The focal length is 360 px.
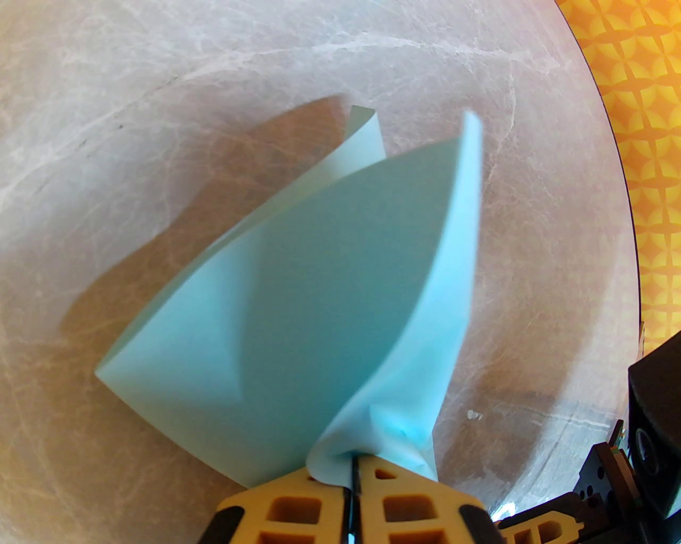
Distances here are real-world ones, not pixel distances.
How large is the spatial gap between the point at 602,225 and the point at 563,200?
0.108 meters

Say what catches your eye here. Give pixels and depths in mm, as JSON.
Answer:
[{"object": "marble table", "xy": [133, 79], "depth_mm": 59}]

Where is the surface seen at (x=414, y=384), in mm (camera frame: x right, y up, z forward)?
(20, -28, 96)

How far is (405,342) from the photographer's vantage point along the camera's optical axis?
91mm

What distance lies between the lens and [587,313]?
0.209m

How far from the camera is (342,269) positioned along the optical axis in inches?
3.20

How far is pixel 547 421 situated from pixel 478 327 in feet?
0.364

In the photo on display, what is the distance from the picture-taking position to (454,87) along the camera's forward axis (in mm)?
120

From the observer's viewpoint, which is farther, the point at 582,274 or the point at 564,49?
the point at 564,49

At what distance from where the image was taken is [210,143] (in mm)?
71

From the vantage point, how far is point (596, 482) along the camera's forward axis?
11.0 cm

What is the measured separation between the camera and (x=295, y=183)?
0.083 meters

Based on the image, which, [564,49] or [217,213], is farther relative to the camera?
[564,49]

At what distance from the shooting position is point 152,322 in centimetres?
6.4

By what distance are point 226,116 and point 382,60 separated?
0.059 m

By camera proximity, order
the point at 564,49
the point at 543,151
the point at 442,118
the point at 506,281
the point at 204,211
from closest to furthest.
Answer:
the point at 204,211 → the point at 442,118 → the point at 506,281 → the point at 543,151 → the point at 564,49

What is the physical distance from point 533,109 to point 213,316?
19.5cm

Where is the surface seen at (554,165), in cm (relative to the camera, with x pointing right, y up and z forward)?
(12.5, 7.0, 17.3)
